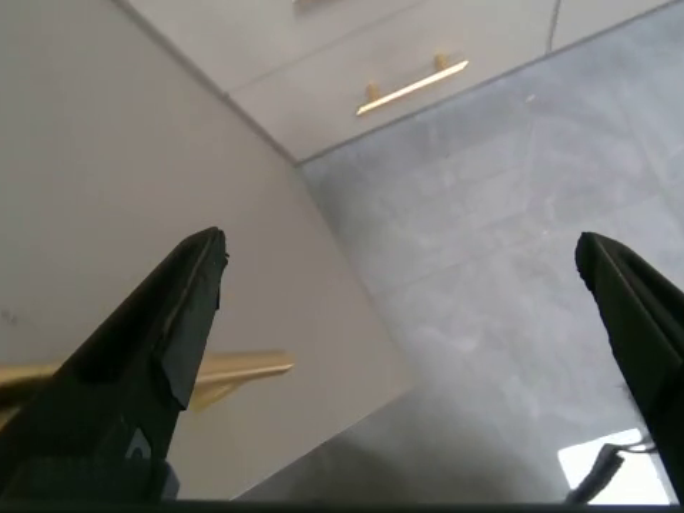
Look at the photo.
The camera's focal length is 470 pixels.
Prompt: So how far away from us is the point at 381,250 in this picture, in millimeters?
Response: 799 millimeters

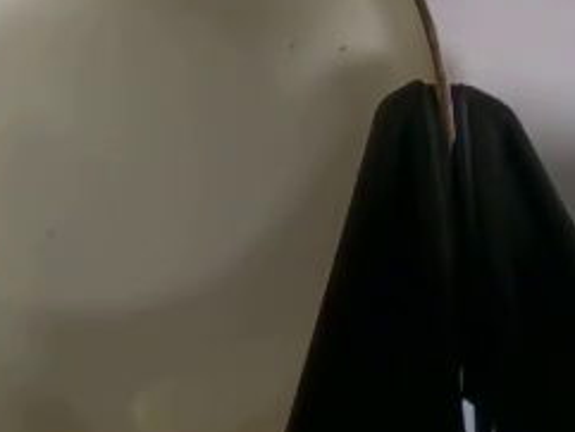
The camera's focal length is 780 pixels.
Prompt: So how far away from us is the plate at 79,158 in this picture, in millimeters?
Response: 179 millimeters

